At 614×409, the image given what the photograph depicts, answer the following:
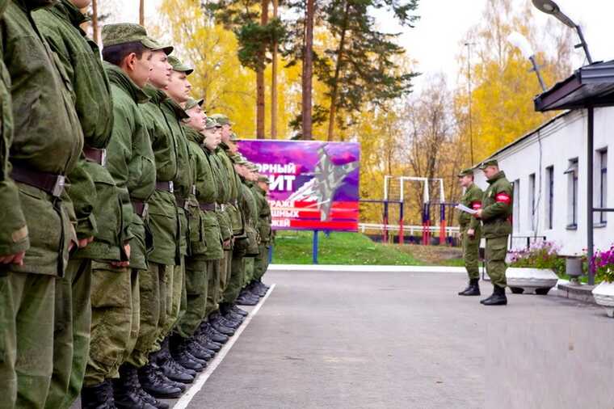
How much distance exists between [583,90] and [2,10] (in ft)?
45.1

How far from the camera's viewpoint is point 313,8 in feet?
119

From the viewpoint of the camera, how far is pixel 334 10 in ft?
123

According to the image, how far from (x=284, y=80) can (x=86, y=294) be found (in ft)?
145

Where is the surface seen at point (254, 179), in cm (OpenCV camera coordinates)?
(-87, -42, 1659)

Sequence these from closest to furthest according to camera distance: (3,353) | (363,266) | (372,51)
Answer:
(3,353), (363,266), (372,51)

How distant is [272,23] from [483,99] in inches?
769

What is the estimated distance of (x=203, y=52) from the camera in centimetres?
4375

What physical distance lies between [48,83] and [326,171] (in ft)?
87.9

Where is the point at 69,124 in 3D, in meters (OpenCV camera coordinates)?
(-0.96, -0.32, 4.07)

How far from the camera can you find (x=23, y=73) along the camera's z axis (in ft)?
12.5

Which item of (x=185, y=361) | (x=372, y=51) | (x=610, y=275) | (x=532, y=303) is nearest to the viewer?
(x=185, y=361)

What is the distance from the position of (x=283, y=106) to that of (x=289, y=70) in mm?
1731

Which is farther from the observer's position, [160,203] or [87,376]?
[160,203]

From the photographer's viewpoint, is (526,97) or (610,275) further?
(526,97)

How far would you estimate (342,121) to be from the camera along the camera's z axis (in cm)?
4172

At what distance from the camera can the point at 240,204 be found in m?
13.1

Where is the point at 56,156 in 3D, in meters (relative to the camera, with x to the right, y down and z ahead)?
(-0.99, -0.19, 3.97)

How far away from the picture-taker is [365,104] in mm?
44219

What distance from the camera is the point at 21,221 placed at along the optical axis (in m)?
3.46

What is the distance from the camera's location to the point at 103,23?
3484 centimetres

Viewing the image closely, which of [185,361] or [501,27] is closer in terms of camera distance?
[185,361]

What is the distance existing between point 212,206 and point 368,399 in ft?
9.73
